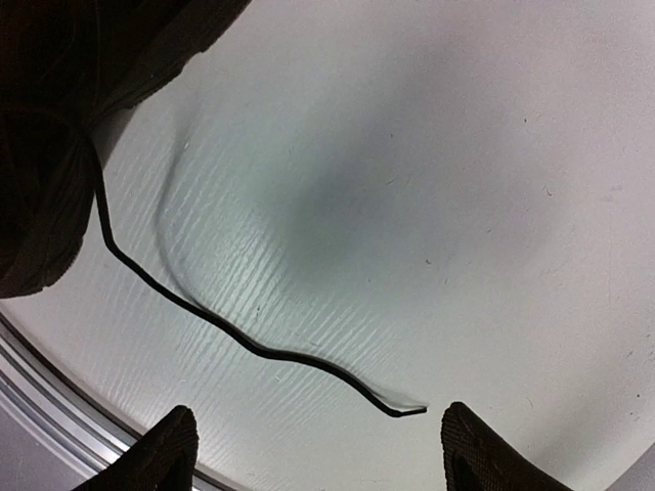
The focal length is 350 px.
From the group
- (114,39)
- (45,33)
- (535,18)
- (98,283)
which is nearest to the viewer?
(45,33)

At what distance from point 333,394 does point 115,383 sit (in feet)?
0.48

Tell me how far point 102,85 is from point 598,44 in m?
0.26

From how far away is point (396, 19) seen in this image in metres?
0.14

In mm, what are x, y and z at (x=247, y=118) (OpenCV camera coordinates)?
(-35, -61, 158)

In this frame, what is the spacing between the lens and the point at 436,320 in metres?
0.18

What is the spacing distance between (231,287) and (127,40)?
128mm

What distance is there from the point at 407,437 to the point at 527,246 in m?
0.14

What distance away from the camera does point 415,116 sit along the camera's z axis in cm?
15.6

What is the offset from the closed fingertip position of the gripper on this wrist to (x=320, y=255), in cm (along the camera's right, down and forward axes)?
(-0.2, -4.7, 8.0)

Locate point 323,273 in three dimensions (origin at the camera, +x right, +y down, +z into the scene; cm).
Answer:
(0.2, 1.4, 17.6)

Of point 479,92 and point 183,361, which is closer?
point 479,92

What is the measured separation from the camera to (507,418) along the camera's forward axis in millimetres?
198

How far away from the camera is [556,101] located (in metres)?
0.15

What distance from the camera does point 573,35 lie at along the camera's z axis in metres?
0.14

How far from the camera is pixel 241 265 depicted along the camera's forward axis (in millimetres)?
176

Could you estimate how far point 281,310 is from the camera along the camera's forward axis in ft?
0.60

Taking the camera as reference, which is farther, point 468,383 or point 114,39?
point 468,383

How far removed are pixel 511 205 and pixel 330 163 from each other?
0.316 ft

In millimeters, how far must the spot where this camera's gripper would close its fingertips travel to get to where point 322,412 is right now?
115

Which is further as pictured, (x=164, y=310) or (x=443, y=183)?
(x=164, y=310)

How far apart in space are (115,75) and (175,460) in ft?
0.46

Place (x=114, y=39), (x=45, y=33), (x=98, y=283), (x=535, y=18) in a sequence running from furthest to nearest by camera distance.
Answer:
(x=98, y=283)
(x=535, y=18)
(x=114, y=39)
(x=45, y=33)

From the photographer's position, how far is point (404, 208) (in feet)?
0.55

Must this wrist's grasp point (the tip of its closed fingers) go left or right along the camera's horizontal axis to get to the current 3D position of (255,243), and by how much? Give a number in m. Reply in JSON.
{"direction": "left", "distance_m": 0.034}

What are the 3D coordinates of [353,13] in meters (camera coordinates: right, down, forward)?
(0.016, -0.112, 0.144)

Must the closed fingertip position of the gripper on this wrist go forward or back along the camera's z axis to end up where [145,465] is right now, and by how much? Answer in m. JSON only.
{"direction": "back", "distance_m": 0.032}
